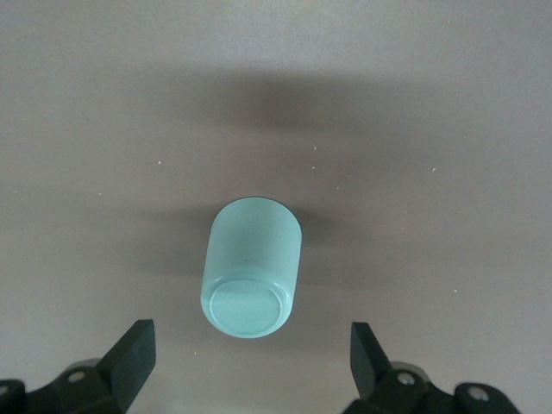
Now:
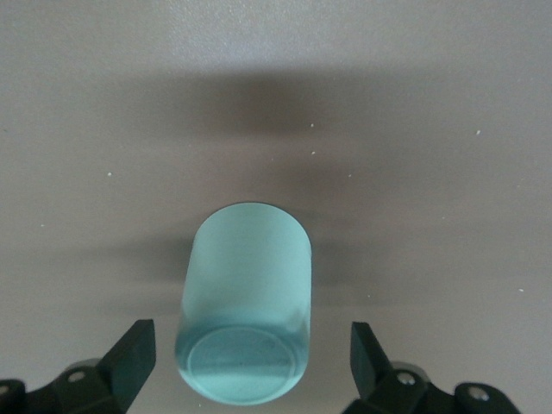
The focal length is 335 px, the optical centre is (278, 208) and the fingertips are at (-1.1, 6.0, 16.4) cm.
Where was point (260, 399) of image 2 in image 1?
[255, 334]
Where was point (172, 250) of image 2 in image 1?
[194, 228]
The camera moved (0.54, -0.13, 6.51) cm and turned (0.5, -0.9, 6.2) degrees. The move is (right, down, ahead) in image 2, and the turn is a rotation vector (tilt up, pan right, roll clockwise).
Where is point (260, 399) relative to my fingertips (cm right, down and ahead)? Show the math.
In image 1: (255, 334)
Lens distortion: small
With the camera's turn undone = (255, 334) rotated by (-0.5, 0.9, -6.2) degrees = (274, 339)
Parallax in y = 339 − 399 = -60 px
Pixels from centre = 339 − 208 = 131 px
Depth = (focal length × move down − pixels from centre × move ahead) / parallax = (335 × (-0.13) − 131 × 6.51) / (-60) = (-43.55 − 852.81) / (-60) = -896.36 / (-60) = 14.9 cm
Right of the camera = (x − centre x) × depth / focal length = (260 − 278) × 14.9 / 335 = -0.8 cm
Down from the camera = (y − centre y) × depth / focal length = (399 − 208) × 14.9 / 335 = 8.5 cm
Offset = (right, down, depth) − fingertips = (-0.8, 8.5, 14.9) − (-1.1, 6.0, 16.4) = (0.3, 2.5, -1.5) cm
Is that point where the fingertips would close? no
